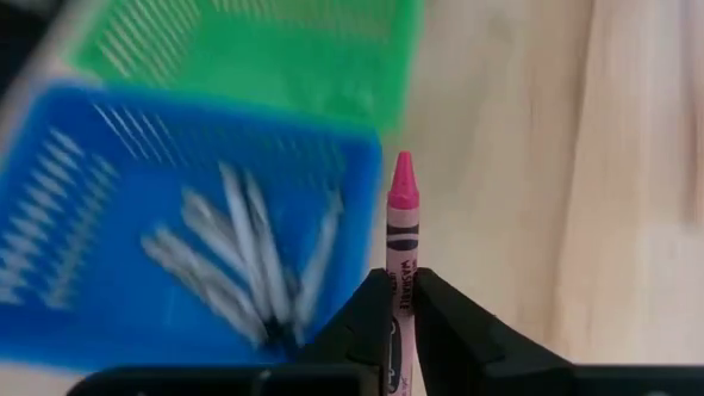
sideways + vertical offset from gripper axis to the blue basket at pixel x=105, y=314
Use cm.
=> Left by 14.1 centimeters, down by 5.5 centimeters
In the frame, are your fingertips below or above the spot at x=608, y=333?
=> Above
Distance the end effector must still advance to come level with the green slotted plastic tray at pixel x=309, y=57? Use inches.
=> ~6.7 inches
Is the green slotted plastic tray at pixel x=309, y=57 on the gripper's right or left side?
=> Left
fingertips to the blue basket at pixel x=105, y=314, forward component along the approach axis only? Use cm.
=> ~6.3 centimeters
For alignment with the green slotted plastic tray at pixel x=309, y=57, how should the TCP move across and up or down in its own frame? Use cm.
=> Left by 5.0 centimeters, up by 6.4 centimeters
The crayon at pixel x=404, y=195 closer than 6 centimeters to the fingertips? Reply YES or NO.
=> YES
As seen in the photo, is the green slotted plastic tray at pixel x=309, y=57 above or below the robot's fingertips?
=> Above
